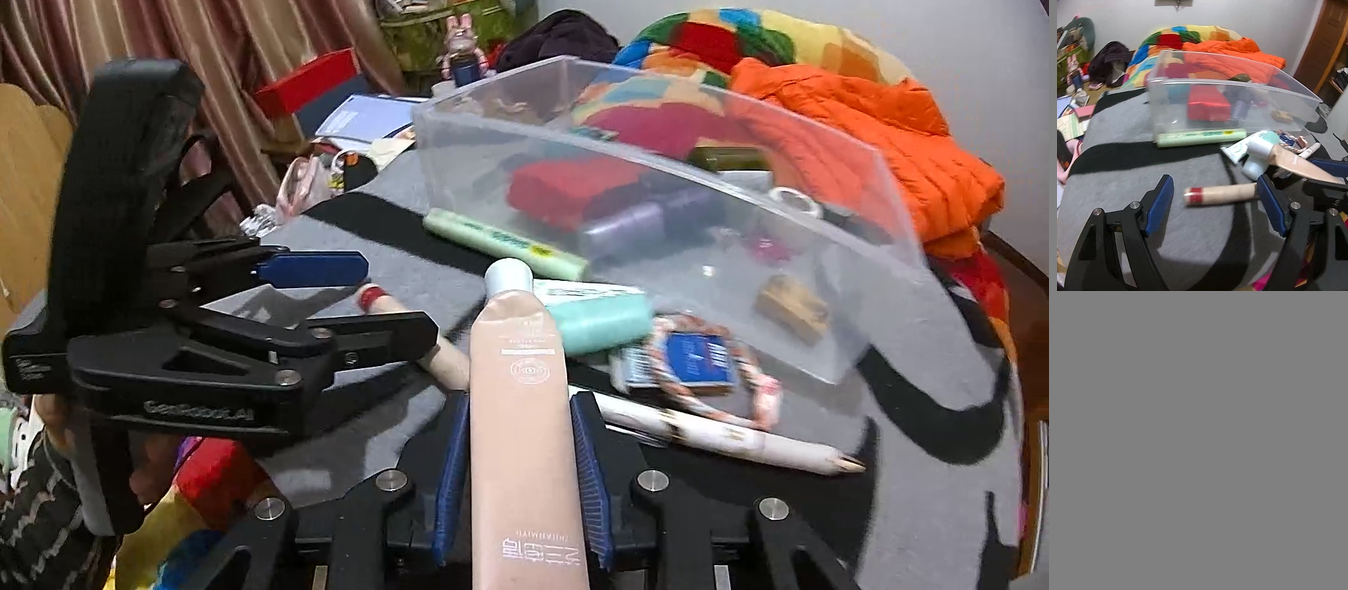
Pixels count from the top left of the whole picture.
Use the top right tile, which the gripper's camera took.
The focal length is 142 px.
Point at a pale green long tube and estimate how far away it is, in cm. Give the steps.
Location: (1202, 137)
Edge pixels: (1155, 140), (1246, 133)
Apparent size = sqrt((1246 - 1155)**2 + (140 - 133)**2) = 91 px
Physical size ~ 10.9 cm
Depth = focal length * physical size / apparent size = 142 * 10.9 / 91 = 17.0 cm
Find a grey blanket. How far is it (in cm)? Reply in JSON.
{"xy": [1146, 176], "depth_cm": 12.5}
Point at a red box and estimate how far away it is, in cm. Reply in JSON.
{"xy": [1208, 104], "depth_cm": 14.5}
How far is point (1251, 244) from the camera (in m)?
0.095
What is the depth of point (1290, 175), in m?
0.155
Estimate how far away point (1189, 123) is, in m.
0.157
